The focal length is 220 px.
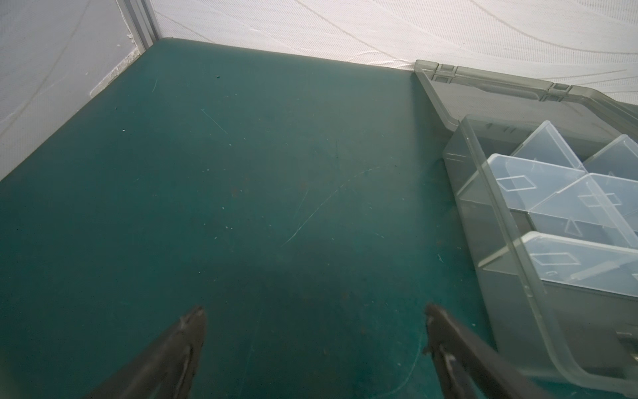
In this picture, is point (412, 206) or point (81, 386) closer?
point (81, 386)

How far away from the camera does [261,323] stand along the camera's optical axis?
0.14m

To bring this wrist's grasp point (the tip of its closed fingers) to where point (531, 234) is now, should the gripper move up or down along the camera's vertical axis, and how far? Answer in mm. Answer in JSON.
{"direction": "up", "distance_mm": 27}

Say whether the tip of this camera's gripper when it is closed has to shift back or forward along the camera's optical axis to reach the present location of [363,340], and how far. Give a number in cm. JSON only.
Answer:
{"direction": "forward", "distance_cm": 5.0}

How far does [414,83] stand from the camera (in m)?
0.35

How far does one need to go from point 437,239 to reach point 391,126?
5.69 inches

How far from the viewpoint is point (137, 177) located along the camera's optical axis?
19.8 cm

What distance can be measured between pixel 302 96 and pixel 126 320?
269mm

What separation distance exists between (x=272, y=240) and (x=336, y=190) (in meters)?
0.07

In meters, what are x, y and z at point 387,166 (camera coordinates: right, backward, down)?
(0.077, -0.238, -0.026)

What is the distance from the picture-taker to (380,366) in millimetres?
137

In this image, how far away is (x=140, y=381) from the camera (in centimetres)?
6.0

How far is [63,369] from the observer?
12.2cm

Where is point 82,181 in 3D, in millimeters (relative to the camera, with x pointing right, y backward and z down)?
(-198, -190, -8)

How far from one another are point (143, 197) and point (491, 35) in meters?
0.50

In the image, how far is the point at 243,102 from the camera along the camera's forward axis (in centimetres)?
27.8

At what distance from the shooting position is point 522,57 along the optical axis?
362mm

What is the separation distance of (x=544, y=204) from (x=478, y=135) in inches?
3.14

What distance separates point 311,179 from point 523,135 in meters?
0.22

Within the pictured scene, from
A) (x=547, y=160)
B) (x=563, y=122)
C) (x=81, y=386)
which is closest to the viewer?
(x=81, y=386)

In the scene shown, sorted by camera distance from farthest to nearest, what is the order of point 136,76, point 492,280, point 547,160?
point 136,76 → point 547,160 → point 492,280

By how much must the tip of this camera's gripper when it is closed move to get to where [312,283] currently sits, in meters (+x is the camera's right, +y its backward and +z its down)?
(-0.001, -0.067, 0.010)

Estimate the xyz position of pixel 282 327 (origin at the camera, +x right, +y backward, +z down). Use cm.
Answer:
(-2.1, -14.4, 8.1)

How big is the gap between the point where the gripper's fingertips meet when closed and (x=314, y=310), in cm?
6.2

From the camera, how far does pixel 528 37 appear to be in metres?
0.34

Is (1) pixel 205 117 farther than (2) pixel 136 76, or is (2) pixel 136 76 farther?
(2) pixel 136 76
